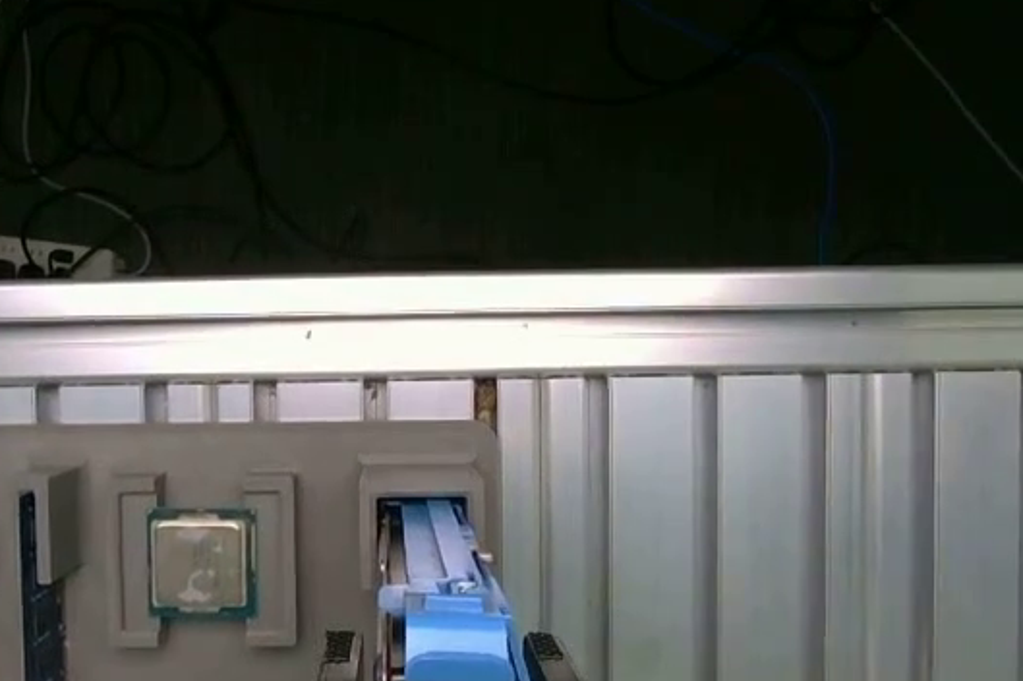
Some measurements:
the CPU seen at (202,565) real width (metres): 0.04
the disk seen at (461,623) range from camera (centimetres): 13
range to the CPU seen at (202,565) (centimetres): 26
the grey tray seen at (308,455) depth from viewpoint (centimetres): 27
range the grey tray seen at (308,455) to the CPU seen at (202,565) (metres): 0.05
